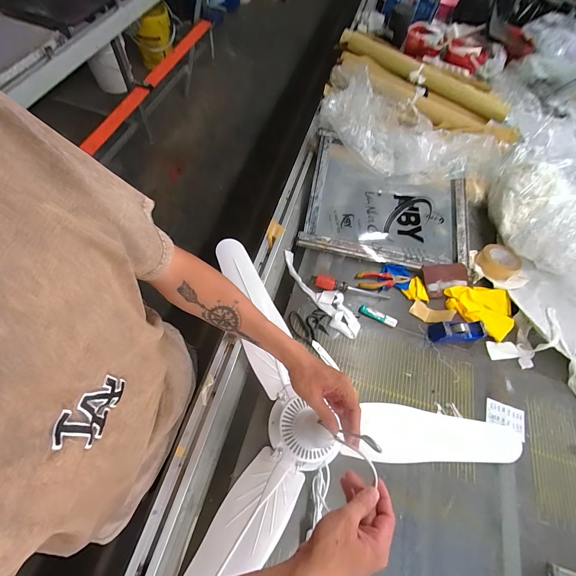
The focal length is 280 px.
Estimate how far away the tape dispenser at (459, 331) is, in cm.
77.1
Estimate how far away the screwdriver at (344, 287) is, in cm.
80.7
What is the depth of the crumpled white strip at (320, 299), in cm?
79.9
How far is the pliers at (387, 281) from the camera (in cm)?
83.9
